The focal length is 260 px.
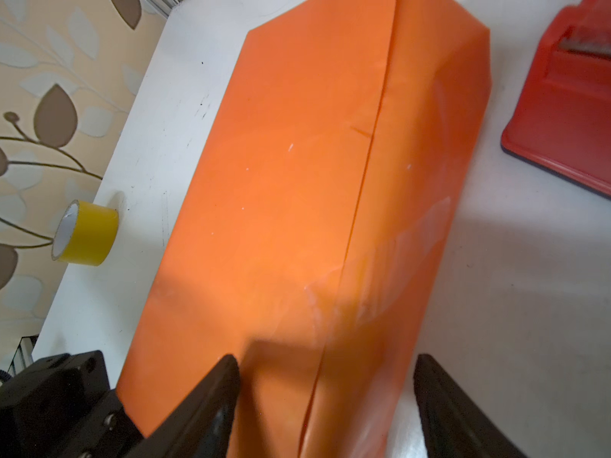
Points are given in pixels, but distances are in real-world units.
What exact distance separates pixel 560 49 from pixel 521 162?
62mm

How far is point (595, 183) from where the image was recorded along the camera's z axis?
9.6cm

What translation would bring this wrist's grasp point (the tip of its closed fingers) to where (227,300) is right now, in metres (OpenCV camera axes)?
(-0.041, -0.020, 0.019)

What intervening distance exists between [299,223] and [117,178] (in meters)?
0.530

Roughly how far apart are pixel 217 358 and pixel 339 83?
116 mm

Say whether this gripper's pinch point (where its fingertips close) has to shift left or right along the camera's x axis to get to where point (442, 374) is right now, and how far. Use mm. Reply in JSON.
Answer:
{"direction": "right", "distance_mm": 35}

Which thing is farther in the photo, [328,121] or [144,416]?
[144,416]

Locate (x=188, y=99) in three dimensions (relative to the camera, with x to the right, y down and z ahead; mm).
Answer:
(-175, -184, 400)

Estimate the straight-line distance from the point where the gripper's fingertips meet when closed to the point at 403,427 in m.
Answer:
0.068

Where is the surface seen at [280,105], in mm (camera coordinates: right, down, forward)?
(-12, -56, 124)

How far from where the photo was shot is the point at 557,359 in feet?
0.319

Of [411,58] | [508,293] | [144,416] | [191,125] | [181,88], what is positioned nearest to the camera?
[411,58]

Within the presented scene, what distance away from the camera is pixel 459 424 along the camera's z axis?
0.060 m

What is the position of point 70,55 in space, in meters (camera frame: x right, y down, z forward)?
(-0.457, -0.319, 0.538)

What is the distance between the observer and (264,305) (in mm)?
100

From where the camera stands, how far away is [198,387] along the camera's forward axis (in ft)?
0.251

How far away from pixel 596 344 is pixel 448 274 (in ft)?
0.189

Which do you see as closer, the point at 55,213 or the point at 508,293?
the point at 508,293

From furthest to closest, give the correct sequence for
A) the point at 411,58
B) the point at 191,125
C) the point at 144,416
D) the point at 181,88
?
1. the point at 181,88
2. the point at 191,125
3. the point at 144,416
4. the point at 411,58

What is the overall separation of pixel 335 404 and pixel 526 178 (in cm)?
13.1

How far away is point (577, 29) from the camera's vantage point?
68 mm

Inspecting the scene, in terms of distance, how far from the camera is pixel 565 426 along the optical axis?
0.092 meters

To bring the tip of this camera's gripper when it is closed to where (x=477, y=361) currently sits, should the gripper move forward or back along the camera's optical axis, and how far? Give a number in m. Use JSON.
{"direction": "forward", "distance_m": 0.018}

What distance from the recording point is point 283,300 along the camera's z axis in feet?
0.311

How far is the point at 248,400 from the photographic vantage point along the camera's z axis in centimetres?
9.4

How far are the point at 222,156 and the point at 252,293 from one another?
0.258ft

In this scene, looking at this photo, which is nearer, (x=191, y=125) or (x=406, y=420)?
(x=406, y=420)
